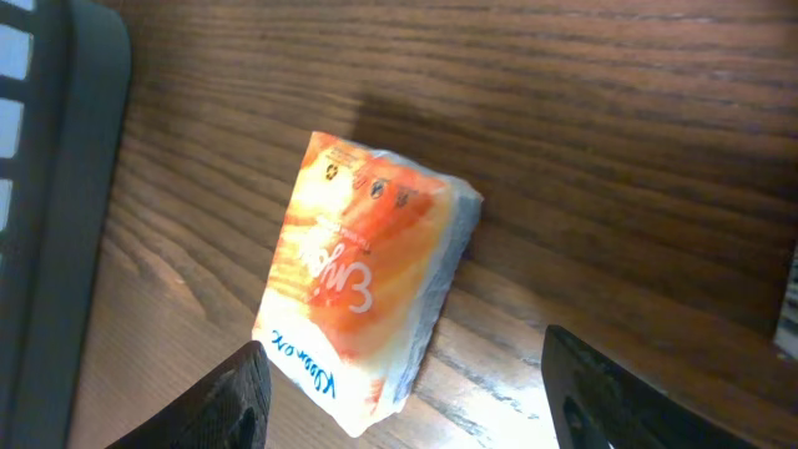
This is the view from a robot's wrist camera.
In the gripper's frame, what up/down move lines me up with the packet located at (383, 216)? 1.2 inches up.
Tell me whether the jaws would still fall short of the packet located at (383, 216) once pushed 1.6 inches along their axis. No.
